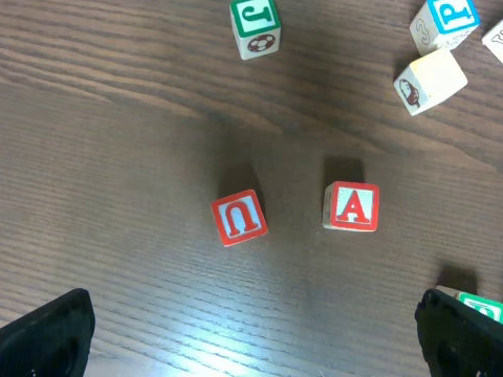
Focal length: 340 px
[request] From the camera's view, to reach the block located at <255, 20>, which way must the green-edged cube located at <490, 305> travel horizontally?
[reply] Left
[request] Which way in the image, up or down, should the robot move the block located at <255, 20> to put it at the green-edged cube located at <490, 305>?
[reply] Down
